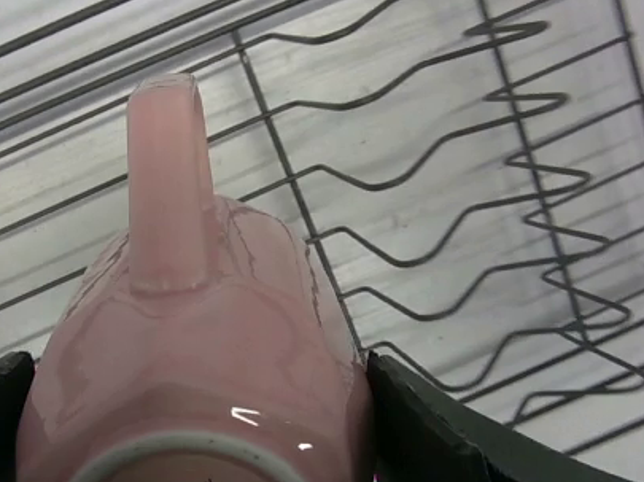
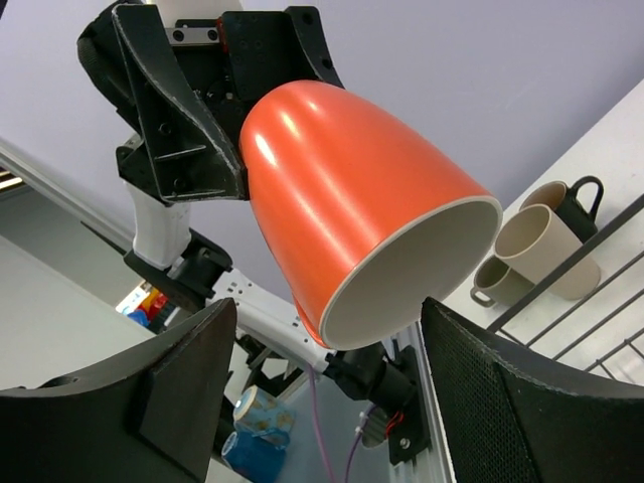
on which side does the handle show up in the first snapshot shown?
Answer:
left
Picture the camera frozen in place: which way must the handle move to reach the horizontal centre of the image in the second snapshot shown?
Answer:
left
